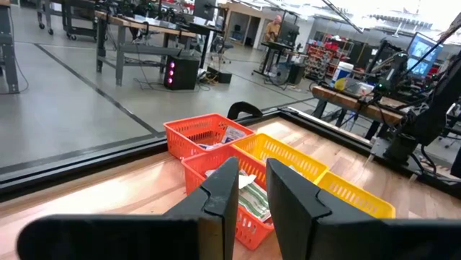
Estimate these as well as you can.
> If someone blew on the yellow basket at pixel column 357, row 197 from the side facing away from the middle of the photo, which way would it drift in the image, left or right?
left
> If a marble started at the yellow basket at pixel column 357, row 197 and rolled straight toward the right edge of the photo, would it cross the photo's centre line?
no
